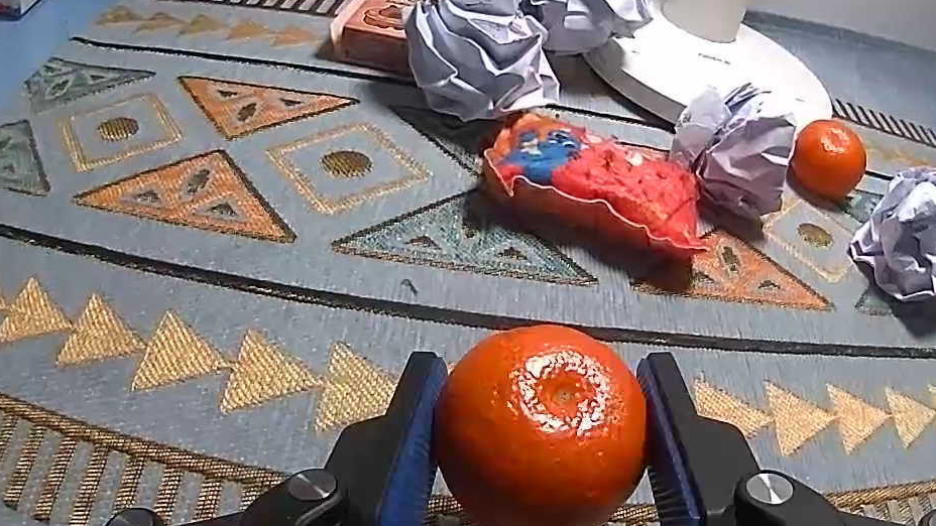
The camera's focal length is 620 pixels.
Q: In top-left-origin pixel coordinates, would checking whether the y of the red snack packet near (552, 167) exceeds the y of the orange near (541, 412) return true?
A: no
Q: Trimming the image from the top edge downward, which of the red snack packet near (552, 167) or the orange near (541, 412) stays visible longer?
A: the orange
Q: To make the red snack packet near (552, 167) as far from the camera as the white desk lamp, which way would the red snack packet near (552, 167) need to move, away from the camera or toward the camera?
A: away from the camera
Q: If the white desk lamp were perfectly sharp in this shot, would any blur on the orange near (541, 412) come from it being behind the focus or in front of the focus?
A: in front of the focus
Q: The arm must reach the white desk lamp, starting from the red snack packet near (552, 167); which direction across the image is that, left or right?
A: right
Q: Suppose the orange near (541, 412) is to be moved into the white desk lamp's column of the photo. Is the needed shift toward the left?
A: no
